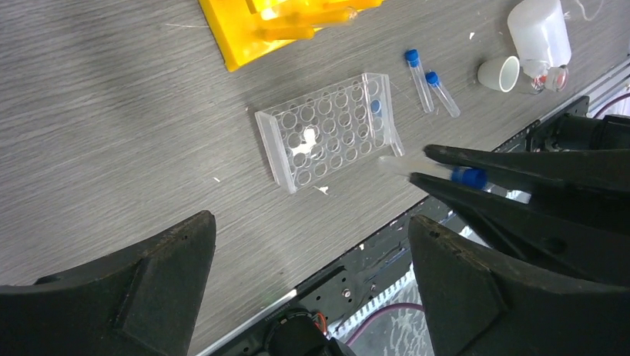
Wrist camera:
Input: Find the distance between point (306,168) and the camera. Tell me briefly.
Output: The distance from the camera to point (306,168) is 31.8 centimeters.
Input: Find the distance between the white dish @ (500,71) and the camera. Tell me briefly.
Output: The distance from the camera to the white dish @ (500,71) is 42.2 centimeters.
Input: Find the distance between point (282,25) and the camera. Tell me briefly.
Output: The distance from the camera to point (282,25) is 27.7 centimeters.
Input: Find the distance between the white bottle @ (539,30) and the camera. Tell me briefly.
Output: The distance from the camera to the white bottle @ (539,30) is 42.6 centimeters.
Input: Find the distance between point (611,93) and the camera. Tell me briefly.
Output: The distance from the camera to point (611,93) is 71.7 centimeters.
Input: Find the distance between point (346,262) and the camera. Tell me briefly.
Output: The distance from the camera to point (346,262) is 43.2 centimeters.
